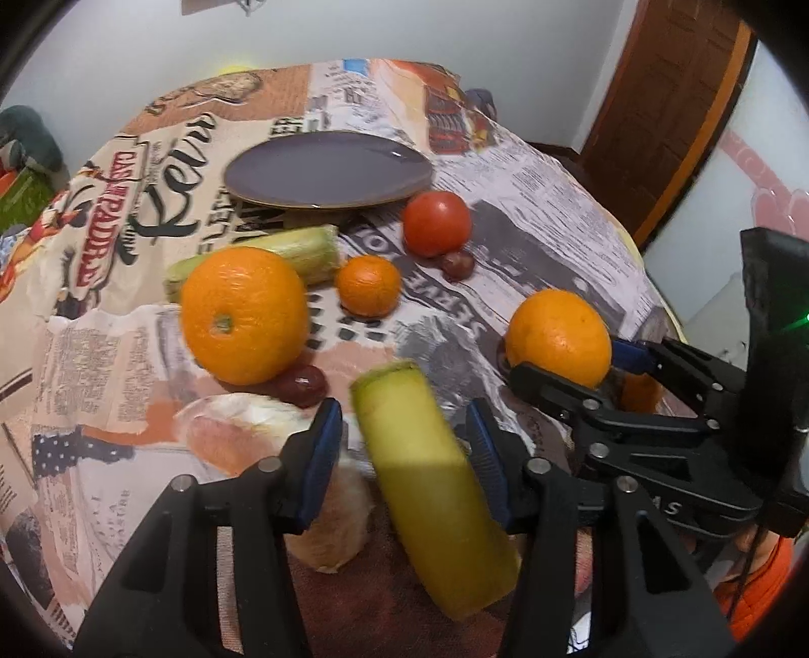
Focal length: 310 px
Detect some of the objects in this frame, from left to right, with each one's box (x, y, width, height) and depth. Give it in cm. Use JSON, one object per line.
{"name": "peeled pomelo segment", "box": [174, 393, 198, 180], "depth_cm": 11.6}
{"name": "orange fruit", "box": [181, 247, 128, 139], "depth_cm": 11.7}
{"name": "gray plate", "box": [224, 131, 208, 79], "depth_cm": 26.7}
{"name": "orange fruit", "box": [335, 255, 66, 62], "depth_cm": 16.4}
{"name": "peeled pomelo segment", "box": [351, 361, 168, 260], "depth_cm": 9.7}
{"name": "orange fruit", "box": [402, 191, 70, 67], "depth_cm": 19.4}

